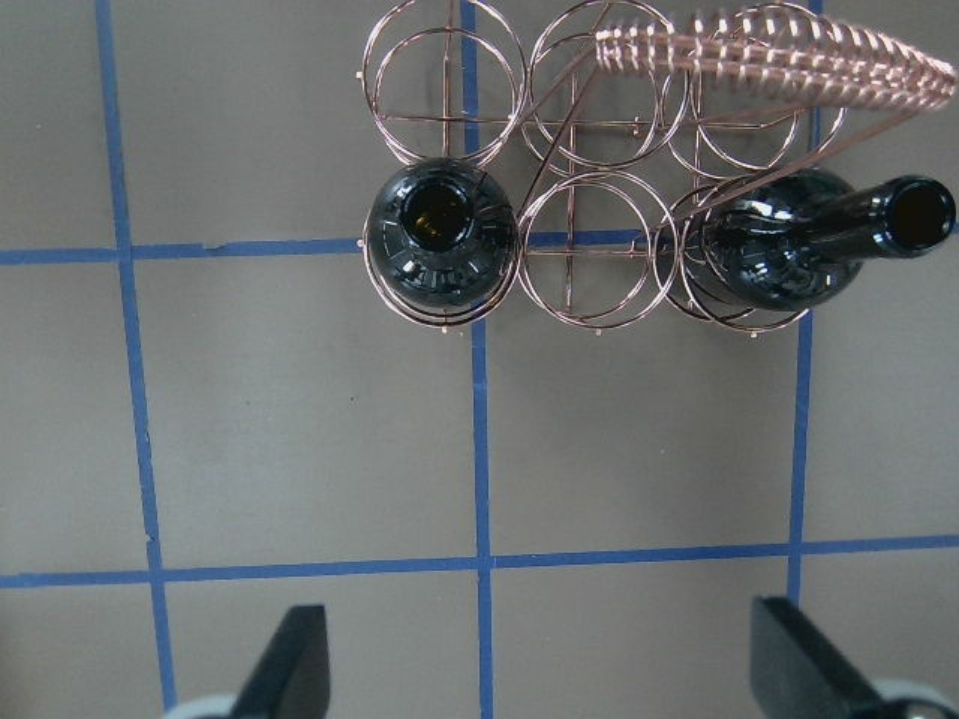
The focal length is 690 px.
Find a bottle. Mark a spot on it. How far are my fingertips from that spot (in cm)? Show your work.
Where the fingertips would meet: pixel (535, 615), depth ~ 16.0 cm
Bottle: pixel (784, 246), depth ~ 31.7 cm
Ahead = object depth - fingertip depth = 31.7 - 16.0 = 15.7 cm
Right of the fingertips ~ 12.5 cm
Down from the fingertips ~ -11.0 cm
Distance = sqrt(ahead**2 + right**2 + down**2) = sqrt(15.7**2 + 12.5**2 + (-11.0)**2) = 22.9 cm
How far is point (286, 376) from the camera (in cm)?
49.7
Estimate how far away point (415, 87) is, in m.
0.471
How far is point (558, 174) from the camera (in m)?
0.480
